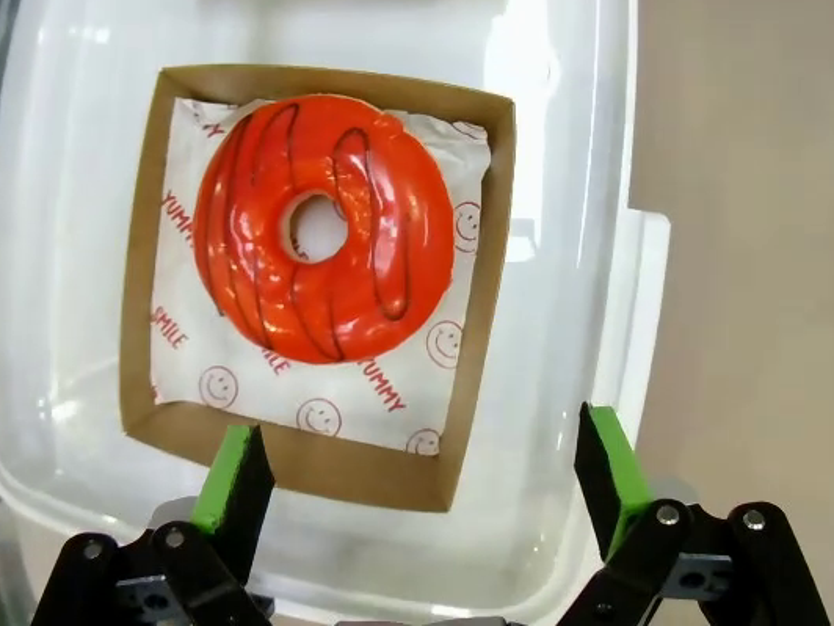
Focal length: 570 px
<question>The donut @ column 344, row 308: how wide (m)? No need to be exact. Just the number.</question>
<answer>0.09</answer>
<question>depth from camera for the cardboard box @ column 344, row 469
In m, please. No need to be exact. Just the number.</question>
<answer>0.20</answer>
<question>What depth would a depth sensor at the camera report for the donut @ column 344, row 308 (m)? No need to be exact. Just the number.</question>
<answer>0.18</answer>
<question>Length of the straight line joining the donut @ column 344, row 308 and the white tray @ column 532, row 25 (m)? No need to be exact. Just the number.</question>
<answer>0.13</answer>
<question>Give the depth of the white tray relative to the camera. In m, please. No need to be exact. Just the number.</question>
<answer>0.20</answer>
